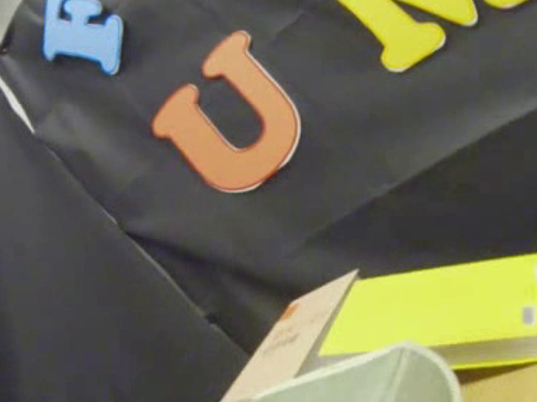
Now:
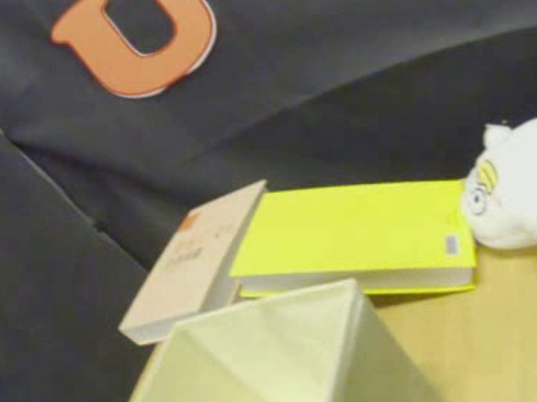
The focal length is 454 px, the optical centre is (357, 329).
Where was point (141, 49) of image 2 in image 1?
[235, 145]
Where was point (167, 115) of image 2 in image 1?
[267, 210]
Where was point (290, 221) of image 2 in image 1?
[378, 305]
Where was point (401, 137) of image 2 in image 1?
[485, 217]
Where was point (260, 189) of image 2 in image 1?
[353, 277]
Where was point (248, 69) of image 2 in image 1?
[333, 160]
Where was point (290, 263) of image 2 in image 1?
[375, 342]
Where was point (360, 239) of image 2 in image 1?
[443, 315]
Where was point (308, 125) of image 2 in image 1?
[397, 213]
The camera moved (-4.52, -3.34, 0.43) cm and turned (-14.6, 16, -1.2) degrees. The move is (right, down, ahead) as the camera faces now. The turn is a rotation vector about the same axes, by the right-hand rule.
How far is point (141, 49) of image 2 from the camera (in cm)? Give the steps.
Match in image 1: (235, 145)
Lens distortion: too large to triangulate
Depth ≈ 52.4 cm
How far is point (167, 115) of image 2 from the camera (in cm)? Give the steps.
Match in image 1: (267, 210)
Lens distortion: too large to triangulate
Depth ≈ 64.0 cm
